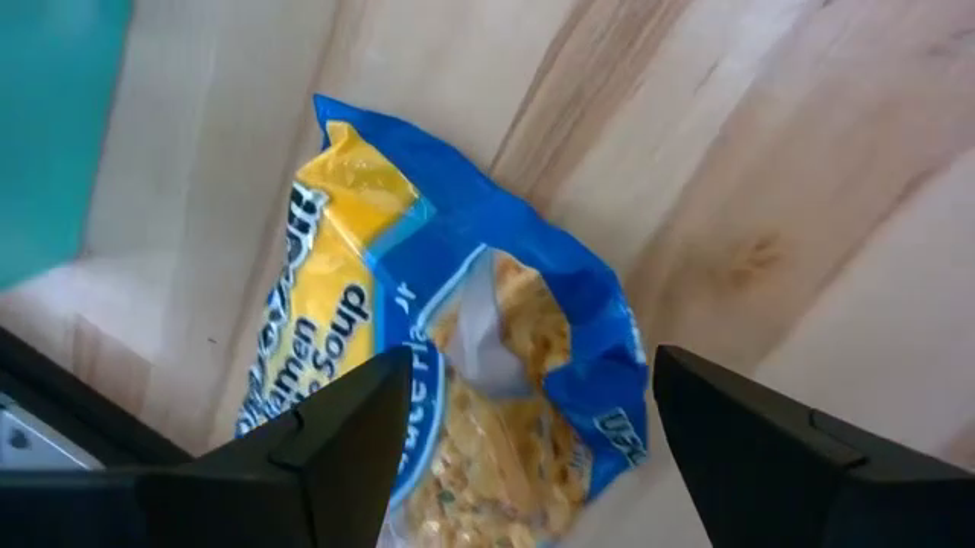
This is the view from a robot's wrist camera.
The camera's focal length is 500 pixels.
Q1. Please report the distance between the lens and the ramen packet @ (431, 268). Reply in plain English.
A1. The depth at the ramen packet @ (431, 268) is 11.0 cm.

Q2. Compute the lateral displacement of the ramen packet @ (431, 268) from the center of the fingertips. Reply in plain English.
A2. The lateral shift required before the jaws line up with the ramen packet @ (431, 268) is 2.4 cm left.

